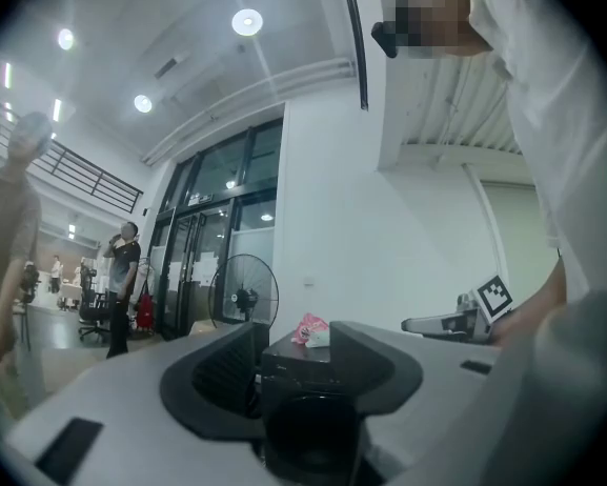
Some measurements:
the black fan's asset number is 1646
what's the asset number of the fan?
the fan's asset number is 1646.
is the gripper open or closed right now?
it's open
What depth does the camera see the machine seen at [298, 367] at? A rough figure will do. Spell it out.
two feet
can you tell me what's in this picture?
it's a wide-angle view past a dark gripper in a bright white room, with a small pink packet ahead, a black fan by tall glass doors, and a few people around.
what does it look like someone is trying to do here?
it looks like the gripper is being lined up to pick up the small pink packet, though it's hard to be sure.
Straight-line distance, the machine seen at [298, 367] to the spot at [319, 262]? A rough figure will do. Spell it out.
three feet
